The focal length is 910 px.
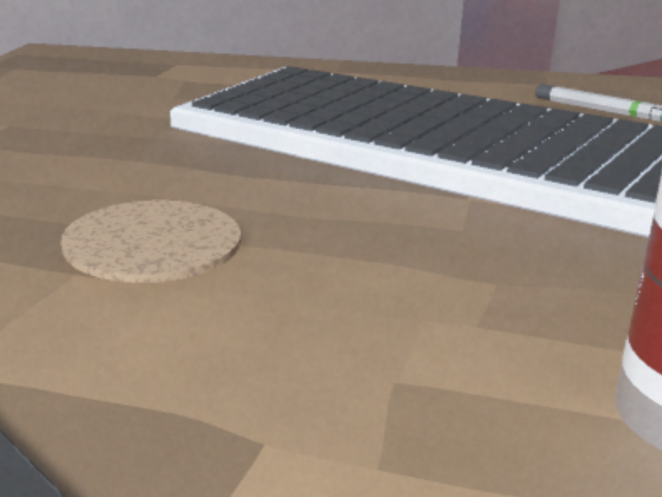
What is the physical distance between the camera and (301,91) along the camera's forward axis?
0.610 metres

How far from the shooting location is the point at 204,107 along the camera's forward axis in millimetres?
580

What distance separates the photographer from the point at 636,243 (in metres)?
0.448

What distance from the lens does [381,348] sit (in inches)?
13.88

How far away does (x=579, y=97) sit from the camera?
64.1 cm

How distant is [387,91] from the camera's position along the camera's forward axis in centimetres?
61.2

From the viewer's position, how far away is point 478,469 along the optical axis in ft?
0.955
